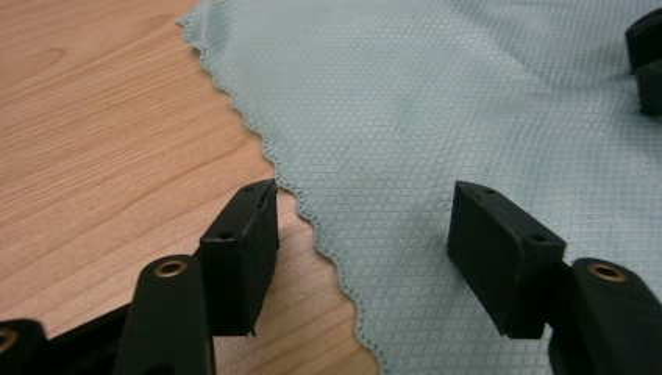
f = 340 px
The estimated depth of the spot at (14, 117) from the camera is 134 mm.
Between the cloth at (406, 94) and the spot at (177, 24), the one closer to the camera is the cloth at (406, 94).
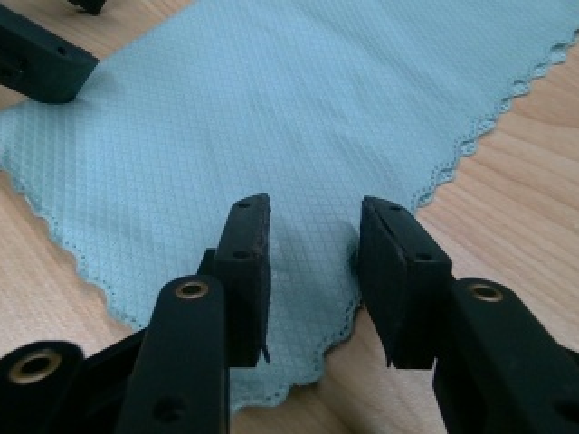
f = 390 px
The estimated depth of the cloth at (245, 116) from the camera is 139 mm.
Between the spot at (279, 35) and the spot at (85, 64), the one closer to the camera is the spot at (85, 64).
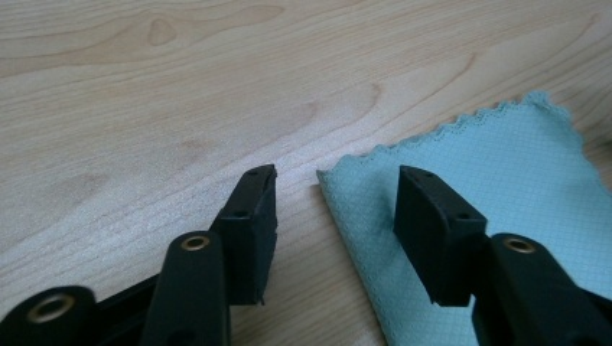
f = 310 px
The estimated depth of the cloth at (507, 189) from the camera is 134 mm.
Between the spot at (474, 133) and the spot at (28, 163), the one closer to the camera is the spot at (28, 163).
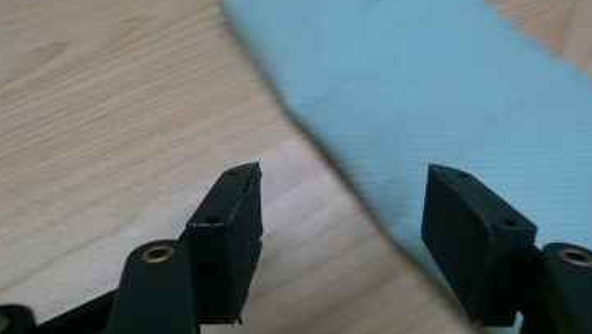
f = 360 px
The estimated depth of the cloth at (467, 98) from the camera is 150 mm.
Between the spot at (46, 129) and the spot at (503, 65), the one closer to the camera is the spot at (46, 129).
